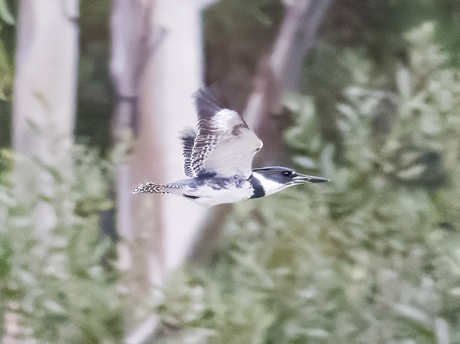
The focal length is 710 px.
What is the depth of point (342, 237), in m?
1.539
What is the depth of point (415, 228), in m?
1.523
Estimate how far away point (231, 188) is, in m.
1.147
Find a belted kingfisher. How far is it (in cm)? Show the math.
Location: (223, 159)
Edge pixels: (182, 144), (324, 181)
Apparent span = √((324 - 182)² + (181 - 144)²) = 147 px
Actual span ≈ 23.5 cm
Depth = focal length · actual span / apparent span = 710 · 23.5 / 147 = 113.5 cm
